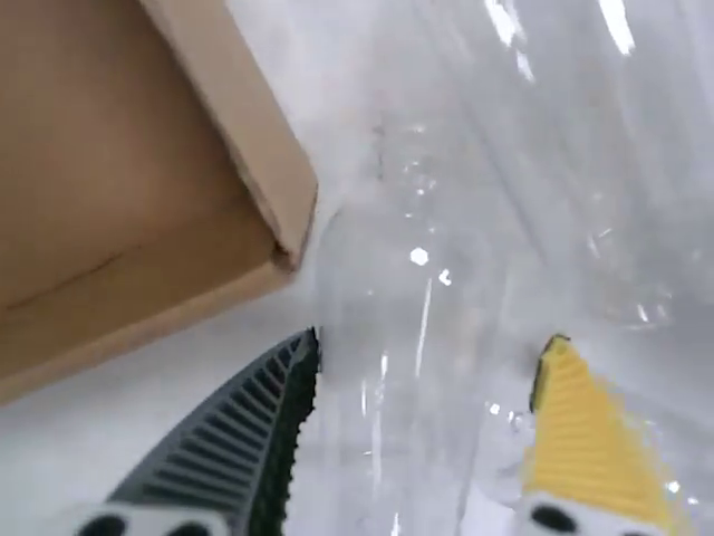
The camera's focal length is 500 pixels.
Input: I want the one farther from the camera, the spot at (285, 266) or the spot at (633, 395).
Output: the spot at (633, 395)
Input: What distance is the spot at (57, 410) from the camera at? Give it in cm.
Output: about 16.0 centimetres
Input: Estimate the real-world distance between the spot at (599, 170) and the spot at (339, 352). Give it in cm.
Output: about 8.2 centimetres
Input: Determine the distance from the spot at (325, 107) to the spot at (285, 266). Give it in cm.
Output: about 5.1 centimetres
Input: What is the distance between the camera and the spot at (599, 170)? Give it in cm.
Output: about 12.6 centimetres
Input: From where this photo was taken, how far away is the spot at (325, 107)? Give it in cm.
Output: about 12.0 centimetres
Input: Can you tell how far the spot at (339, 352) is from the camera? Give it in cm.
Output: about 13.9 centimetres
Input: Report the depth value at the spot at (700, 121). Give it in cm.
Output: about 12.1 centimetres
